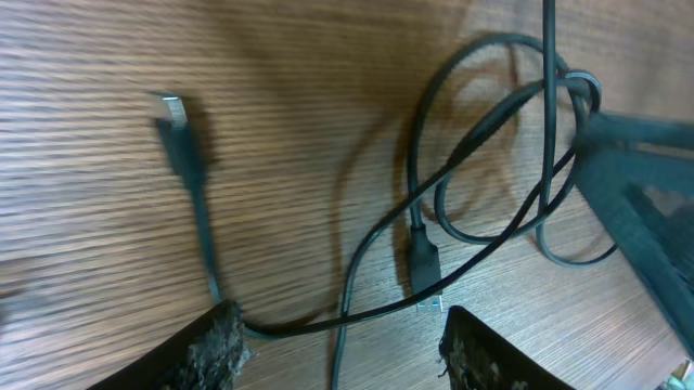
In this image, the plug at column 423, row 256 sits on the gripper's right.
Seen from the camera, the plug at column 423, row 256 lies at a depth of 6 in.
